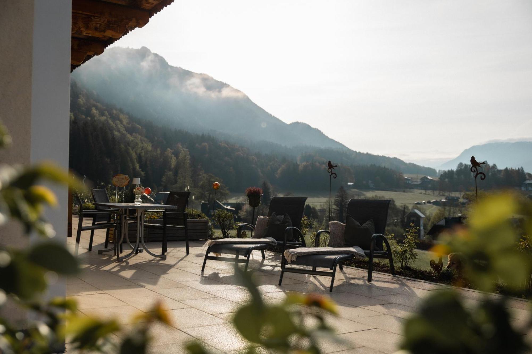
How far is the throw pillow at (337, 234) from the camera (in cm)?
609.4
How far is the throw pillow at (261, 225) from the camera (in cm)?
674.2
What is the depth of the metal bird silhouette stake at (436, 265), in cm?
558.2
